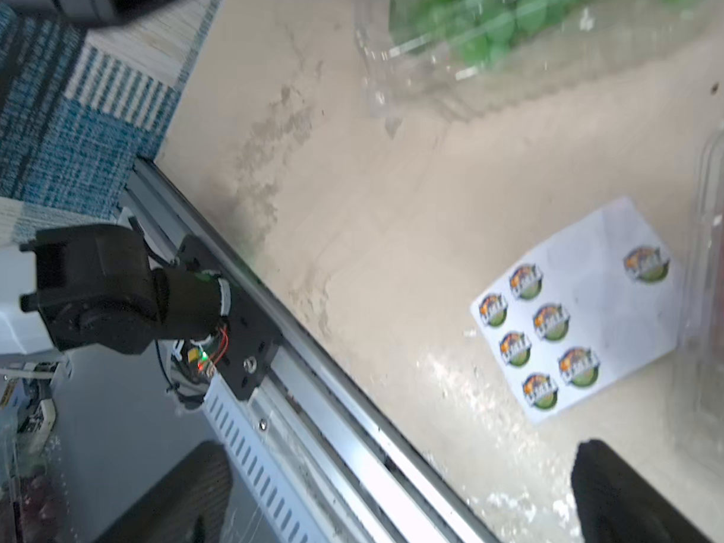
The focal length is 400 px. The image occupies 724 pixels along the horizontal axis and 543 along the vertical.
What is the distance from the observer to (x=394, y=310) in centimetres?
30.4

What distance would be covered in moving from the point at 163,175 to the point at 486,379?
52.2 centimetres

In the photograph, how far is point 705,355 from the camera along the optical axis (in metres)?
0.184

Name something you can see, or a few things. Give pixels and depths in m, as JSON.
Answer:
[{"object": "white sticker sheet", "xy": [579, 309], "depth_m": 0.221}]

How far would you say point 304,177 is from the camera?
1.271 feet

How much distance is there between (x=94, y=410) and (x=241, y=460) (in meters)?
0.310

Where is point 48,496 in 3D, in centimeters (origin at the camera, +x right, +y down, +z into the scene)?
(-40.7, 27.3, 59.3)

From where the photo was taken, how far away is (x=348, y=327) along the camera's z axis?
331mm

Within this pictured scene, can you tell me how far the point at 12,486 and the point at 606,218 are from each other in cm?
76.0

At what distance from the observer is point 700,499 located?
0.181m

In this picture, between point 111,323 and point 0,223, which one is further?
point 0,223

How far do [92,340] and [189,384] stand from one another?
0.449 ft

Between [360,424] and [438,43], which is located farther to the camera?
[360,424]

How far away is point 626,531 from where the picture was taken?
75mm

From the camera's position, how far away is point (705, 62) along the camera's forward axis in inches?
7.60

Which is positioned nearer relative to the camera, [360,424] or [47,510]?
[360,424]

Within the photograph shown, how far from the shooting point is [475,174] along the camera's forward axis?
10.76 inches

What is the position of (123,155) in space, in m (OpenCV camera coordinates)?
(-0.347, -0.162, 0.619)
